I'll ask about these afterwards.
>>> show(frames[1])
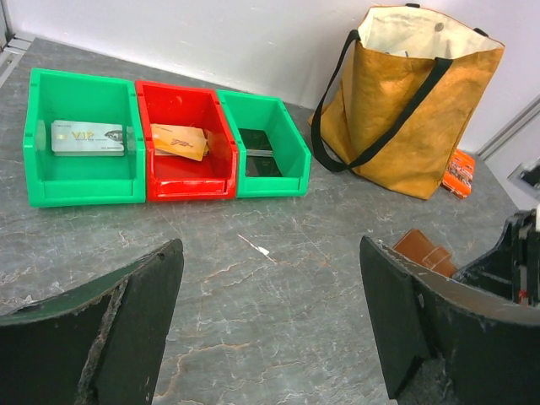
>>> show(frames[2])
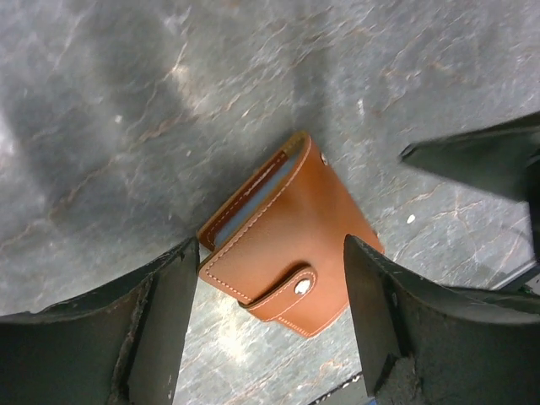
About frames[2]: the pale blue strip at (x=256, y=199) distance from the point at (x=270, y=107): 41 mm
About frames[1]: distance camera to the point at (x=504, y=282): 383 mm
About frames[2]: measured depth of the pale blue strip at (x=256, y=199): 149 mm
